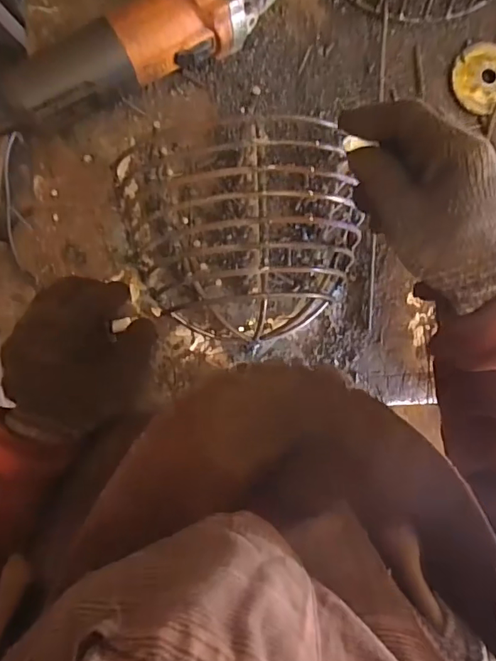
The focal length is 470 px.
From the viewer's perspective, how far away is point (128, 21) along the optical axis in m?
0.38

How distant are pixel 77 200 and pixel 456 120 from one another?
15.79 inches

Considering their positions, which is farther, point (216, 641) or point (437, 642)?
point (437, 642)

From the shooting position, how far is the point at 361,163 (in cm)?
32.8

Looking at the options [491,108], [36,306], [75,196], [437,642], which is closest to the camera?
[437,642]

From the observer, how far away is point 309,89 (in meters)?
0.47

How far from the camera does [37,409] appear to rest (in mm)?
390

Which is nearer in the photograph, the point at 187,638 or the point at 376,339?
the point at 187,638

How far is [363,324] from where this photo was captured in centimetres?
49.8

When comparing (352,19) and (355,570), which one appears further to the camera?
(352,19)

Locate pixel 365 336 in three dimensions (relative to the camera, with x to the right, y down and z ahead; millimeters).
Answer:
(122, 5, 499)

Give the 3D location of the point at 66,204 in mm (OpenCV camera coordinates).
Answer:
(-173, -122, 441)

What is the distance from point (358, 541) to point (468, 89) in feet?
1.56

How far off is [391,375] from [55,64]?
0.44 meters

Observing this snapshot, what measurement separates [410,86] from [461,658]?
49.4cm

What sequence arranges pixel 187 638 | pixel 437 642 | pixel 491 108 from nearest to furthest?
pixel 187 638 → pixel 437 642 → pixel 491 108

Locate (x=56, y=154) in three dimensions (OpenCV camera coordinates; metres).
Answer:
(-0.184, -0.170, 0.441)

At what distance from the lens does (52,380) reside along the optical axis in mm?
393

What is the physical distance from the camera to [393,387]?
1.658ft

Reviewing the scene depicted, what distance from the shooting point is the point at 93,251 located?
0.45 m

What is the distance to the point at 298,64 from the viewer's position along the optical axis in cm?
47.1

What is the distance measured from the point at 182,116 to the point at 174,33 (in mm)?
79

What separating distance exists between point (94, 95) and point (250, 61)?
164 millimetres
